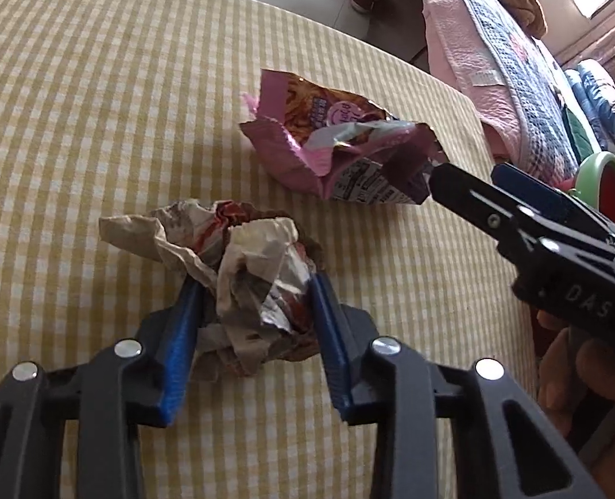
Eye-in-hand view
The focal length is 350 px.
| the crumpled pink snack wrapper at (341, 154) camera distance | 13 centimetres |
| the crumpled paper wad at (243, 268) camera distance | 11 centimetres |
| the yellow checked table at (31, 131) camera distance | 12 centimetres |
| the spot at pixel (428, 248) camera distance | 25 centimetres |
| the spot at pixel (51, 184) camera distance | 12 centimetres |
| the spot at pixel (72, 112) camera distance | 13 centimetres |
